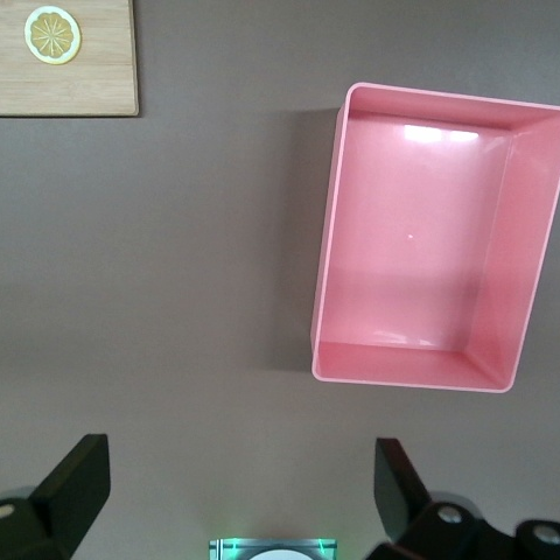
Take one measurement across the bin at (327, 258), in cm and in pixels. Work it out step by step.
Physical size ≈ 24.6 cm
Edge pixels: (324, 229), (544, 256)
Apparent size = √((544 - 324)² + (256 - 229)²) = 222 px
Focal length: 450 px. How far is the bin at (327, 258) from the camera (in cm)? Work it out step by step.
Depth = focal length · physical size / apparent size = 450 · 24.6 / 222 = 49.9 cm
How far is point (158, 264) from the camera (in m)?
0.576
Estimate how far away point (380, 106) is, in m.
0.508
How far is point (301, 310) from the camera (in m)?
0.599
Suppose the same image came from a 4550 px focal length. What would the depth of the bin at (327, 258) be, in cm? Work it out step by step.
Depth = focal length · physical size / apparent size = 4550 · 24.6 / 222 = 504.2 cm
